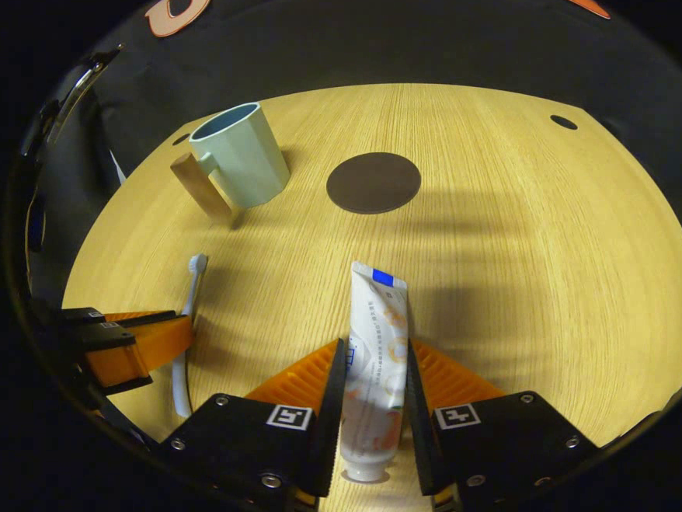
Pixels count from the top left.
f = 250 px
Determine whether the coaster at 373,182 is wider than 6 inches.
Nope

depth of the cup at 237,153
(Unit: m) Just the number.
0.179

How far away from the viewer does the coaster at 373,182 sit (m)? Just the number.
0.229

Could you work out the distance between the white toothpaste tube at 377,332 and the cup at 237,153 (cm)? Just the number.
19.2

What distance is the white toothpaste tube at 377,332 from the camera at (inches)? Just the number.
5.0

